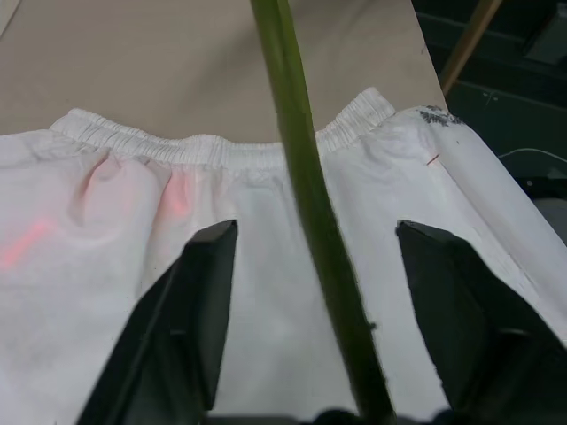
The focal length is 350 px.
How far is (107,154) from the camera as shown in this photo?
217 millimetres

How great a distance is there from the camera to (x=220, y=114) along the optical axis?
0.261 m

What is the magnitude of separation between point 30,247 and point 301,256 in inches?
5.86

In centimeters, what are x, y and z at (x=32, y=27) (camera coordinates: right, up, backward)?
(-22.0, 16.5, -30.2)

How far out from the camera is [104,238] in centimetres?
19.6

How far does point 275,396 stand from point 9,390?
0.121 meters

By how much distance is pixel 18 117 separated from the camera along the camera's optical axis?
25.4 centimetres

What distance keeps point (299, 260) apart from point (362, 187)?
0.202ft

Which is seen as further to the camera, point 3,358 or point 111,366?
point 3,358

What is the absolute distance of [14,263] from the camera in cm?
18.5

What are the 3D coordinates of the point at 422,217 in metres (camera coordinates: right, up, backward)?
(0.083, -0.002, -0.206)

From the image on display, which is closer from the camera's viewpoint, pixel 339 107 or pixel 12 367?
pixel 12 367

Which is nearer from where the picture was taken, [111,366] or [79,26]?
[111,366]

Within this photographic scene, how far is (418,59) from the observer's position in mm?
302

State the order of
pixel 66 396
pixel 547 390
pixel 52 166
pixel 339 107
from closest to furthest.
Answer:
pixel 547 390 < pixel 66 396 < pixel 52 166 < pixel 339 107

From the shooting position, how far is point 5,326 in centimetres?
17.4

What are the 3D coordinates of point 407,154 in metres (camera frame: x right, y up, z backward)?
(0.077, 0.036, -0.213)

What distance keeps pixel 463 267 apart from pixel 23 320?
0.204 m

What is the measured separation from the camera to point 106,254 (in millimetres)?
193

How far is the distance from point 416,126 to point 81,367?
0.222 meters

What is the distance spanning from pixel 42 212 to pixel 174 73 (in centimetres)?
15.3

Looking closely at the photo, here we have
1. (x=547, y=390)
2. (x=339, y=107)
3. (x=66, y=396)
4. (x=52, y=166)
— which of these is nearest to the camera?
(x=547, y=390)

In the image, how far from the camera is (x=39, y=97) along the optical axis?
0.263 metres
